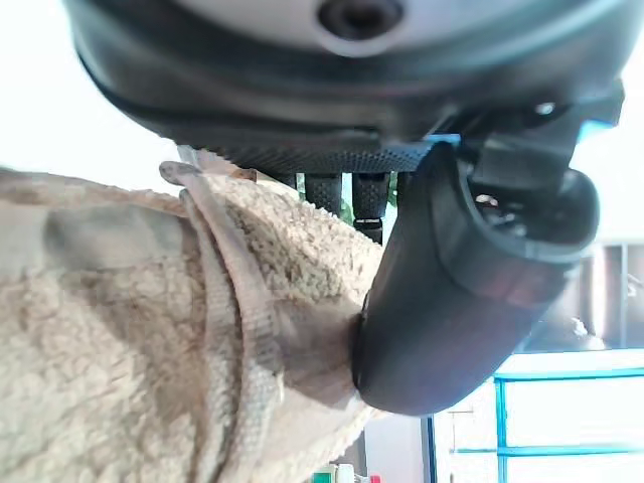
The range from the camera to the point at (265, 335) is 80 millimetres.
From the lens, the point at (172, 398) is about 73 millimetres away.
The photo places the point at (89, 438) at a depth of 65 millimetres.
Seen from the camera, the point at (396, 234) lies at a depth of 65 millimetres.
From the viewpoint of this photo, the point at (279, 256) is 81 millimetres away.
